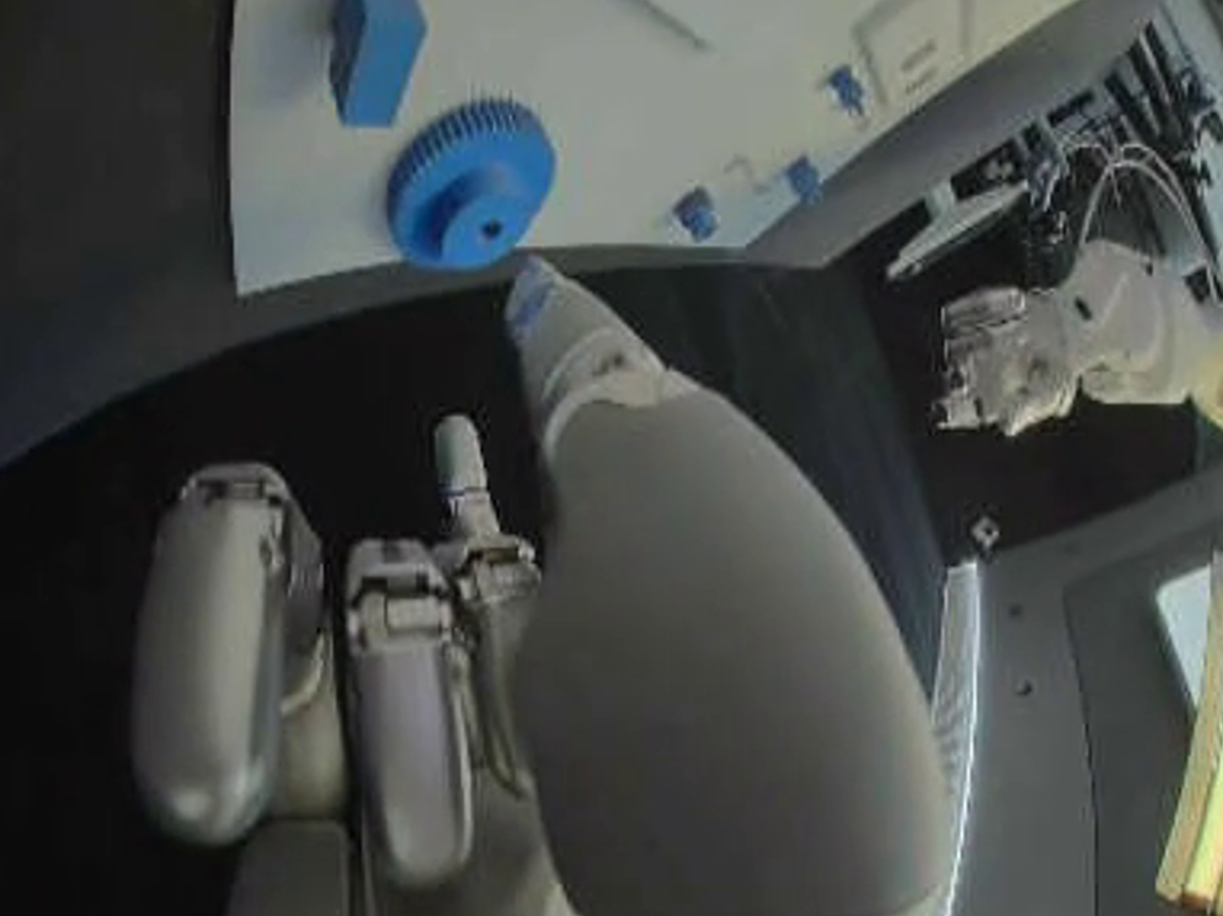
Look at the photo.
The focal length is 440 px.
Hey, how wide's the gear? A rough figure will do.
About 2 in
What's the z-distance of the gear from the camera? A rough figure will do.
About 5 in
